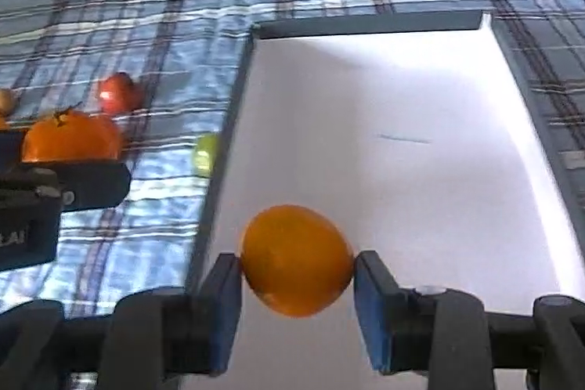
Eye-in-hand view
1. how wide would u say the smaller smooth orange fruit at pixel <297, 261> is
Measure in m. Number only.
0.026
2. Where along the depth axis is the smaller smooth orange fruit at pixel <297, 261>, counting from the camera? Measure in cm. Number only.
13.6
